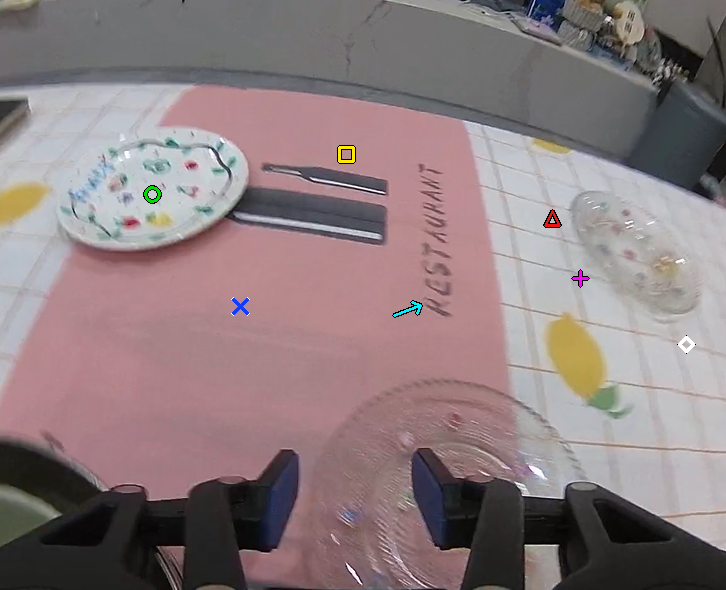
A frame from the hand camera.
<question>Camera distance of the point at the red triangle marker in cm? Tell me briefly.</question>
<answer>It's 38.8 cm away.</answer>
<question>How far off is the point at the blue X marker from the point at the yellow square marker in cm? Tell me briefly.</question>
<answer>Somewhere around 18.4 cm.</answer>
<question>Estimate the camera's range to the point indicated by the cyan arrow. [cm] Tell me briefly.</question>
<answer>About 29.2 cm.</answer>
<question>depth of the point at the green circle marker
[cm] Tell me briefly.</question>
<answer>Its depth is about 30.9 cm.</answer>
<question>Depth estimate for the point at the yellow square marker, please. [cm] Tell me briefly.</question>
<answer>Somewhere near 38.8 cm.</answer>
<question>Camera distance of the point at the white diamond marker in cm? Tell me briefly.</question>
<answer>I'd estimate 32.2 cm.</answer>
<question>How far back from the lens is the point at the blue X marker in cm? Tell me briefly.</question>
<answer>Around 26.7 cm.</answer>
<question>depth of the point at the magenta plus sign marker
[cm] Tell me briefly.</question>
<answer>Close to 34.1 cm.</answer>
